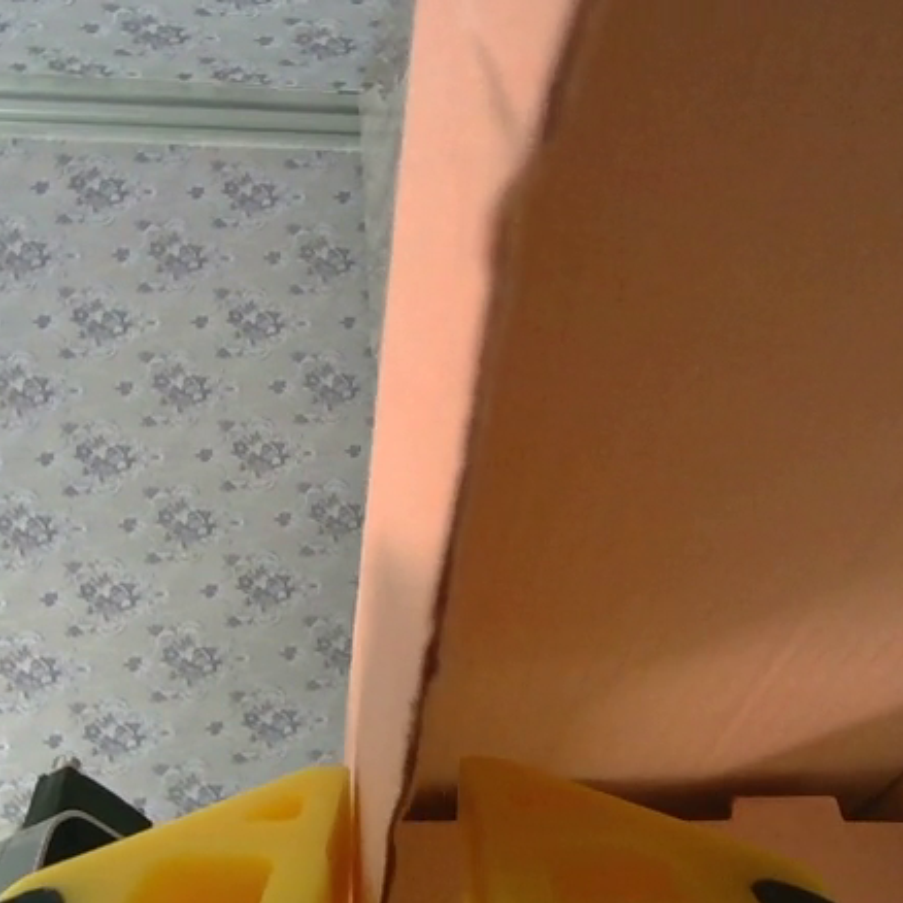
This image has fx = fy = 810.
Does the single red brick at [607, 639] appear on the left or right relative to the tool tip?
no single red brick visible
